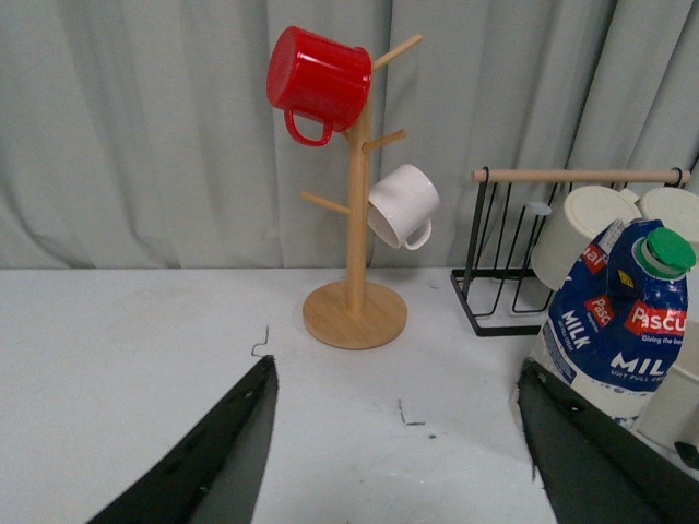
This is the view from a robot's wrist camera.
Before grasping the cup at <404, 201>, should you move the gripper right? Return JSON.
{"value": true}

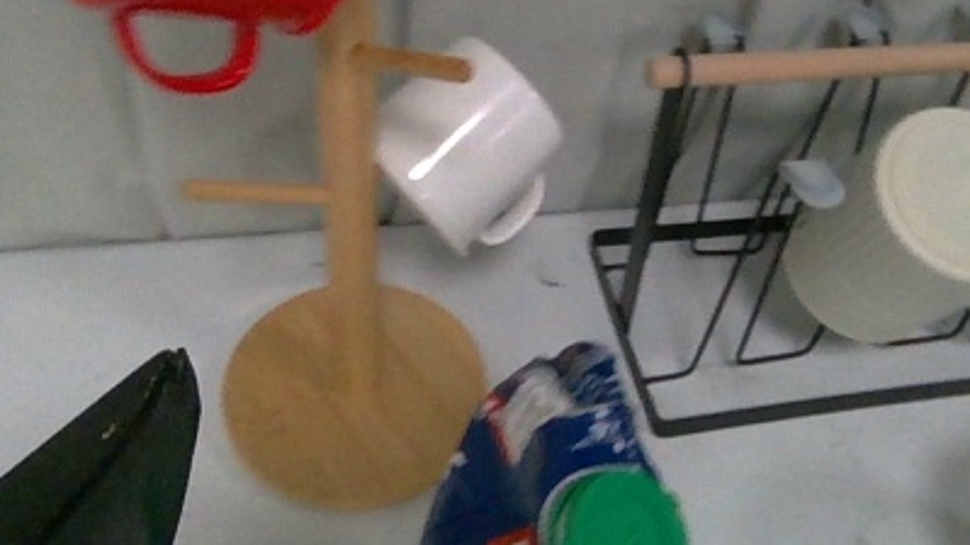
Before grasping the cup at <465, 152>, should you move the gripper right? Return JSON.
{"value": false}

